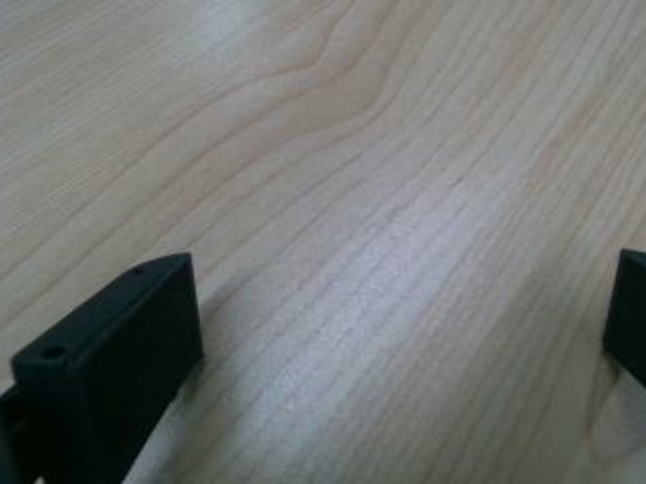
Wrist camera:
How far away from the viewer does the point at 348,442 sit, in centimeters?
Looks like 8.9 centimeters.
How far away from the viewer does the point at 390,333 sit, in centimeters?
Looks like 9.8 centimeters.
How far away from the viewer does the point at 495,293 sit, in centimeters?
Looks like 10.0 centimeters.
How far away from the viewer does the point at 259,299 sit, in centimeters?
Looks like 10.4 centimeters.
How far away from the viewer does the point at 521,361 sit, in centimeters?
Looks like 9.3 centimeters.
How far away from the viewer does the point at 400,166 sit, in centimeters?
Looks like 11.7 centimeters.
